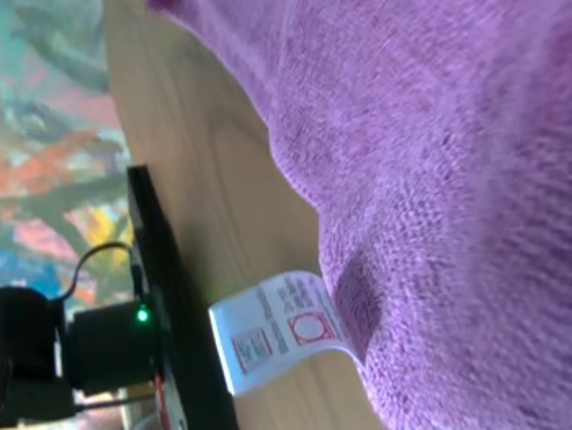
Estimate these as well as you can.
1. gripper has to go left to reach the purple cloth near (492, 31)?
no
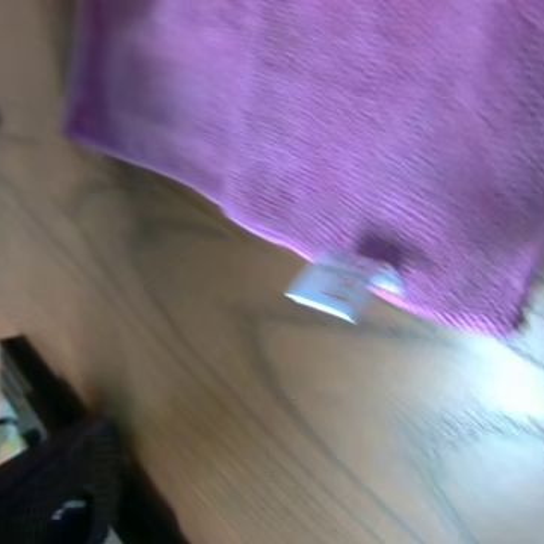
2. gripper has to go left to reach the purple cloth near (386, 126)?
no
